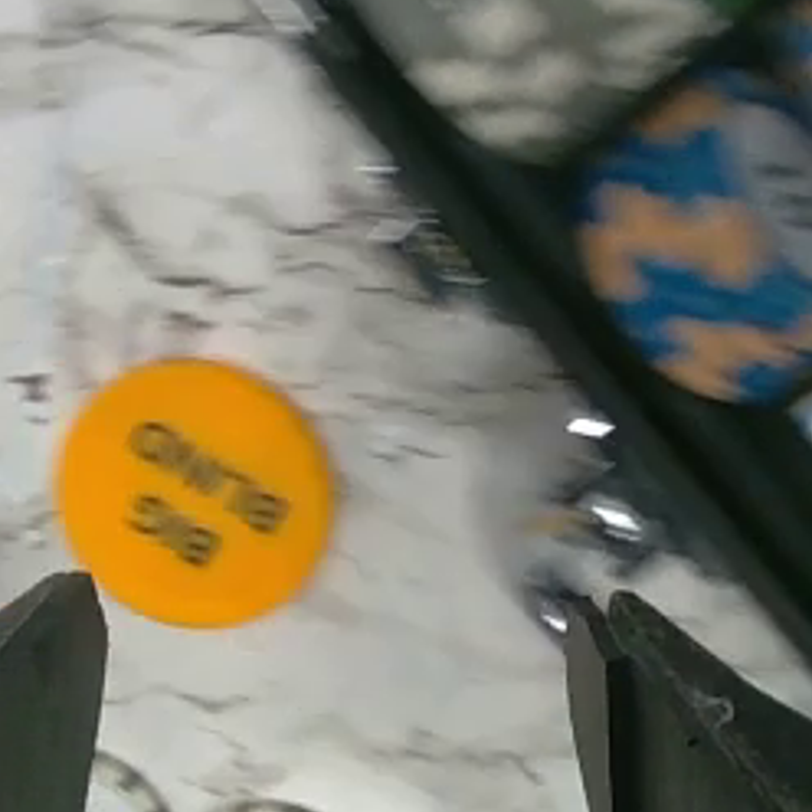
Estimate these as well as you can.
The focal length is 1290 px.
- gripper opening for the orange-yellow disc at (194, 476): 48 mm
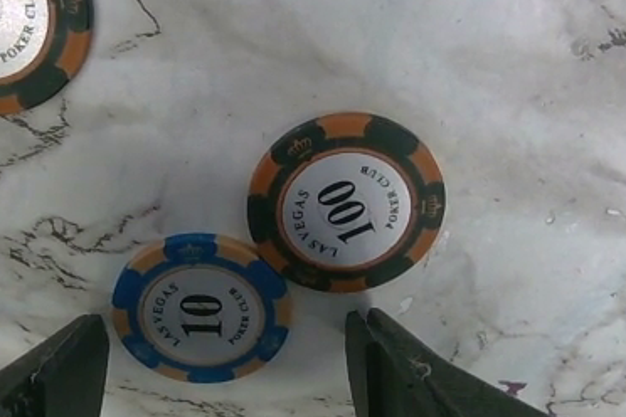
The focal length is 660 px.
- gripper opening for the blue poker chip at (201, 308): 40 mm
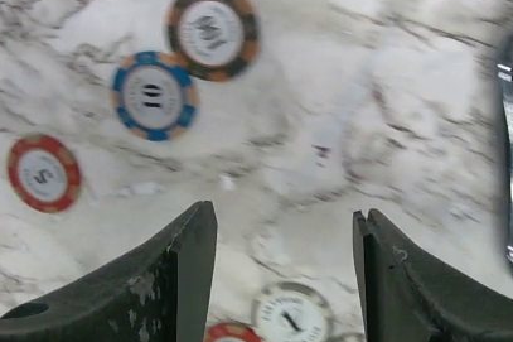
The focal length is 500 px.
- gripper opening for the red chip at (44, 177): 40 mm
